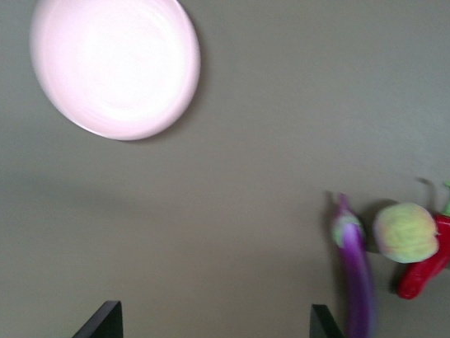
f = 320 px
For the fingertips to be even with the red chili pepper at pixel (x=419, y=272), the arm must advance 27 centimetres.
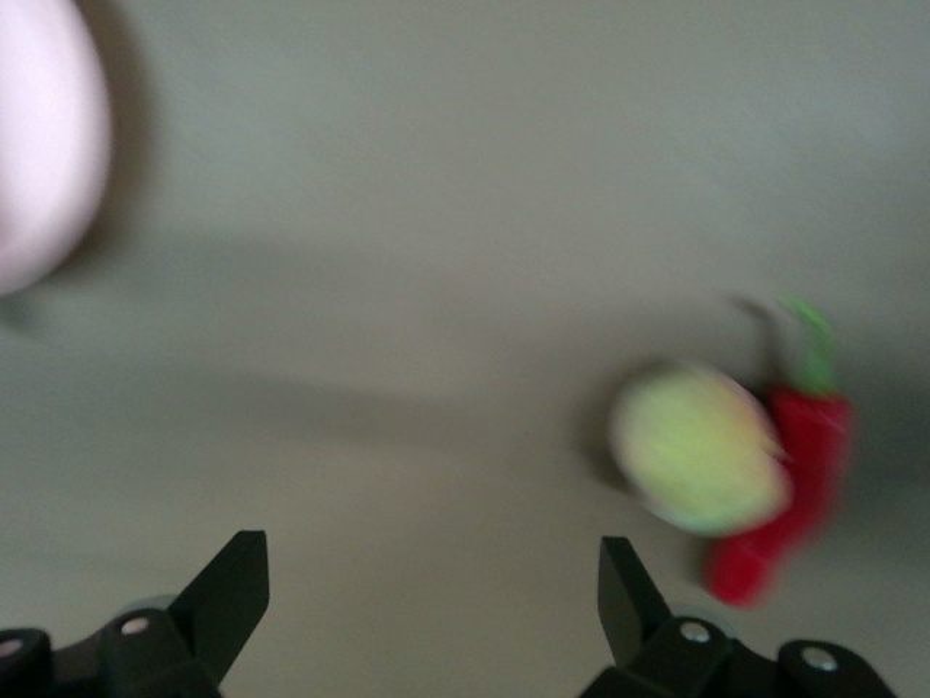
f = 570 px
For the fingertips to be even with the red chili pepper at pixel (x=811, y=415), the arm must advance 11 centimetres.
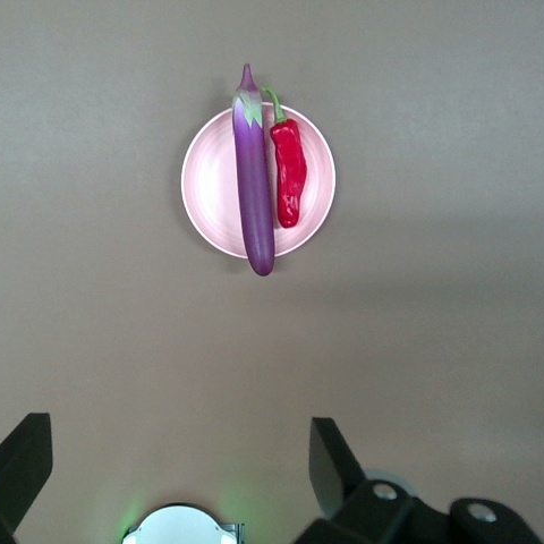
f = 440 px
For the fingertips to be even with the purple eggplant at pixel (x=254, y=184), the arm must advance 38 centimetres.
